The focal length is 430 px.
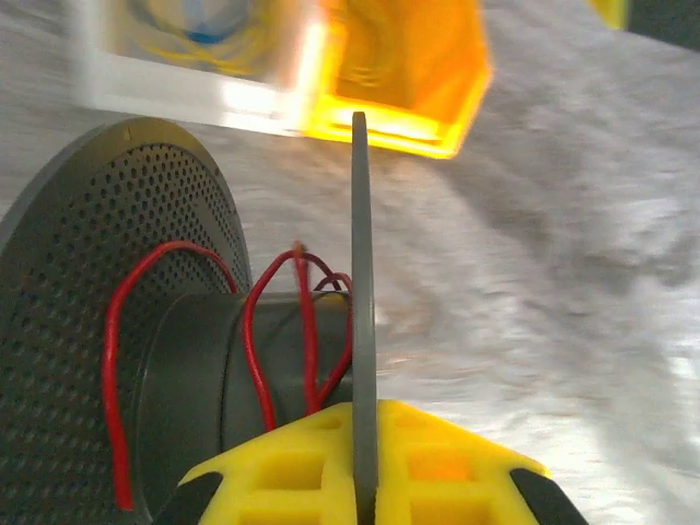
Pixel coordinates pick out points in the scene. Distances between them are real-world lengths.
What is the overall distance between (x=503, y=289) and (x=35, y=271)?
0.329 meters

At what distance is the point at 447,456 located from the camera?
7.1 centimetres

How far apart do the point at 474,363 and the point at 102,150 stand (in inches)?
11.38

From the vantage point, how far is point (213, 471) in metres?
0.064

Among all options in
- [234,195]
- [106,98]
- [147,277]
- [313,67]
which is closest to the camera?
[147,277]

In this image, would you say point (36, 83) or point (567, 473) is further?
point (567, 473)

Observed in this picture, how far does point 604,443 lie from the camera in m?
0.369

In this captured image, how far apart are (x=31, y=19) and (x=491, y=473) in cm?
33.0

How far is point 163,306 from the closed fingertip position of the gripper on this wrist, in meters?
0.087

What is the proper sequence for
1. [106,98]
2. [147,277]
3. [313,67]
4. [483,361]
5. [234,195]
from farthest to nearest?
[483,361] → [234,195] → [313,67] → [106,98] → [147,277]

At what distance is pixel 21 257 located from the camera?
89 millimetres

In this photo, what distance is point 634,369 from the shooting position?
1.336 feet

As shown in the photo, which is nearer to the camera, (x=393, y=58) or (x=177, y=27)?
(x=177, y=27)

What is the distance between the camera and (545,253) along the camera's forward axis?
389 millimetres

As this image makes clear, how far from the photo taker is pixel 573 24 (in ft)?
1.630

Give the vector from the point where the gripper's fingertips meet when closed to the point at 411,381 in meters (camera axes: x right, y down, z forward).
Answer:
(0.038, 0.048, 0.210)

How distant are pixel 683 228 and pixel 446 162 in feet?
1.112

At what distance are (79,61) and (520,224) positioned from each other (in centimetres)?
35.0

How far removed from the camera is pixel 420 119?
30.3 centimetres

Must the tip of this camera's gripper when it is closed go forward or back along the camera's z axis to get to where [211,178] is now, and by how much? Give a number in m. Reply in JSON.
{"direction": "forward", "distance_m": 0.075}

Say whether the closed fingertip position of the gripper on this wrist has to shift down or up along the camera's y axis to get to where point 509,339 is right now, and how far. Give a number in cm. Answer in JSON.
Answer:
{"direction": "down", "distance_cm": 2.7}

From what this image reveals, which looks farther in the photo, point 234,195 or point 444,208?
point 444,208

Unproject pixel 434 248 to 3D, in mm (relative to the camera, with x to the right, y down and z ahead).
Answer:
(62, -11, 337)

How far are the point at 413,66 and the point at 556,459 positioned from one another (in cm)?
34.4

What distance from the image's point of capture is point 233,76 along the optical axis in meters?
0.273

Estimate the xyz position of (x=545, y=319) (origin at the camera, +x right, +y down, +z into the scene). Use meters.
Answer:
(0.165, 0.049, 0.371)

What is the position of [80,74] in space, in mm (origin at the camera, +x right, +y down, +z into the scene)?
(-164, -113, 254)
